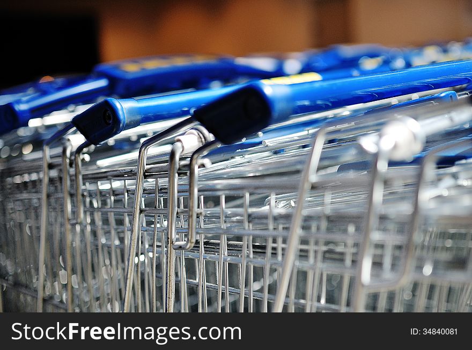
Relative to the camera, the spot at pixel (10, 110) sits at a depth of 1.137 metres.
Relative to the camera, the blue plastic end cap @ (240, 112) sits at a depth of 0.790 metres.
Relative to the camera, the spot at pixel (181, 100) sits at a depth of 0.969 metres.
Relative to the camera, the spot at pixel (249, 122) sits at a depth of 0.784 metres.
